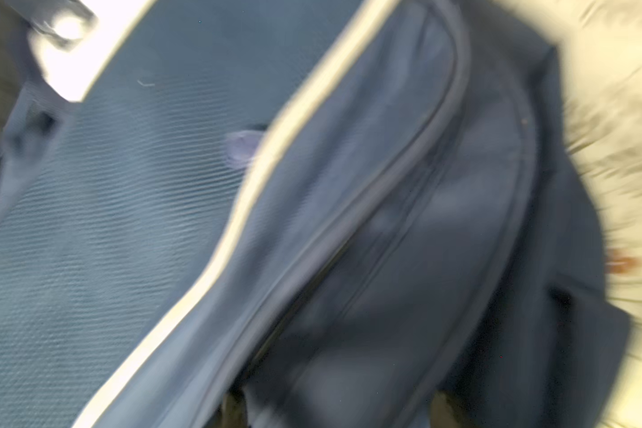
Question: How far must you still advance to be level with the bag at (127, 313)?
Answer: ~0.027 m

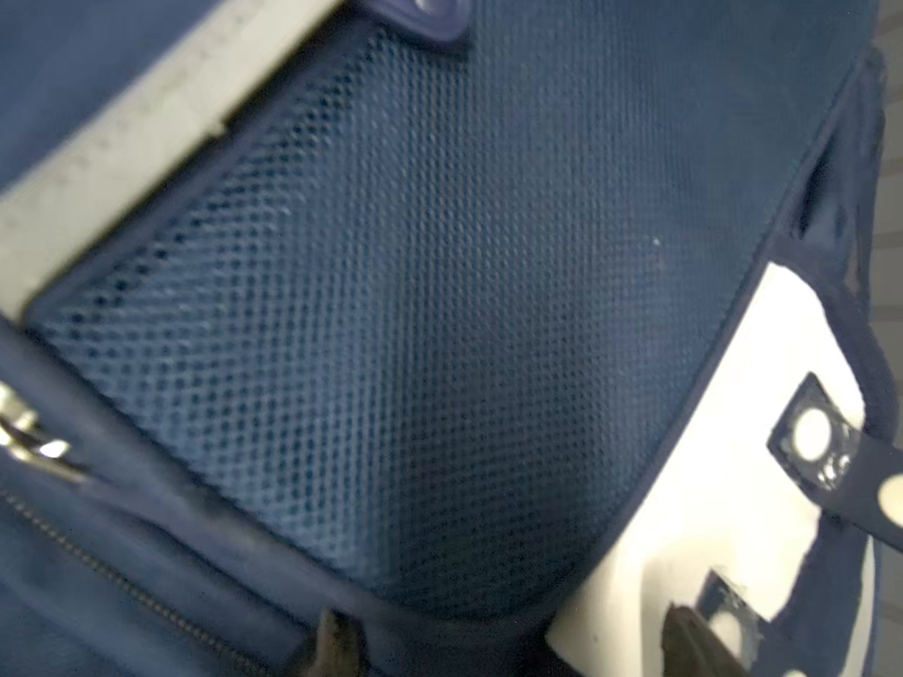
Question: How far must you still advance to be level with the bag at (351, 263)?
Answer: ~0.013 m

